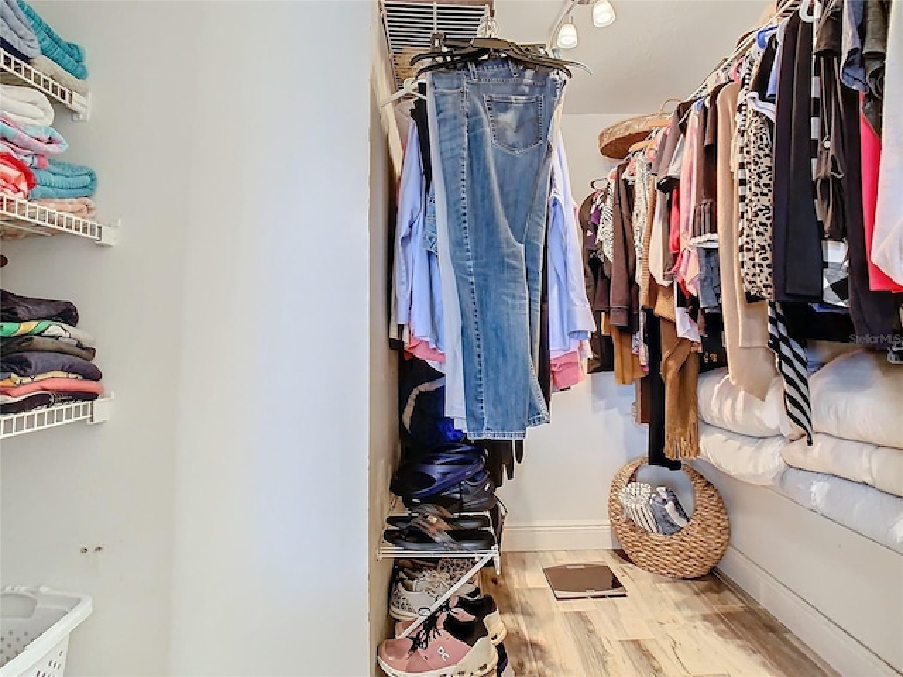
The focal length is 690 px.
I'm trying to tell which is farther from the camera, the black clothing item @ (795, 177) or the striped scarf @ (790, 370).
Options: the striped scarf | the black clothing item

the striped scarf

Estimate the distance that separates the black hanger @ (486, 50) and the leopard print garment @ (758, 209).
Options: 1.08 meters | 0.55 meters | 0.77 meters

0.77 meters

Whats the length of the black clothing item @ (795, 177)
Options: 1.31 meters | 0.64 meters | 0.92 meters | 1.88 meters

0.64 meters

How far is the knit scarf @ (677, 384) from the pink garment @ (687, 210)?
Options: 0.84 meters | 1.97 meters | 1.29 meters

0.84 meters

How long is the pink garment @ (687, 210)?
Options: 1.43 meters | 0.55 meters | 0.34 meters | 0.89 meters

0.55 meters

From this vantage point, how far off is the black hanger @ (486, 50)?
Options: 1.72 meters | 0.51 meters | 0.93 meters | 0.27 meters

1.72 meters

